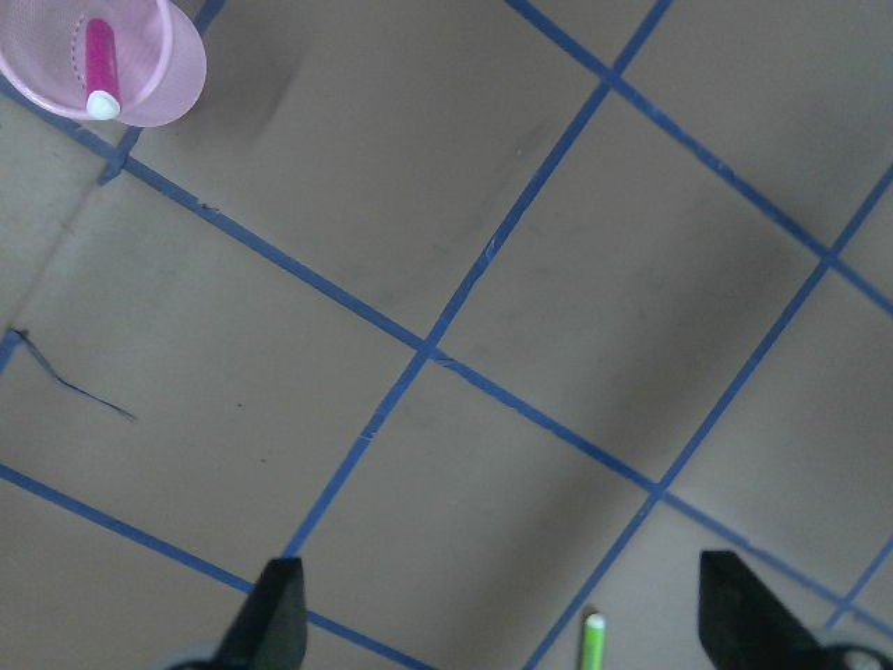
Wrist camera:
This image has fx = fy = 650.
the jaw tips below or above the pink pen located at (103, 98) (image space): below
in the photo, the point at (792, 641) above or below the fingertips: below
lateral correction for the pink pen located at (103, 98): left
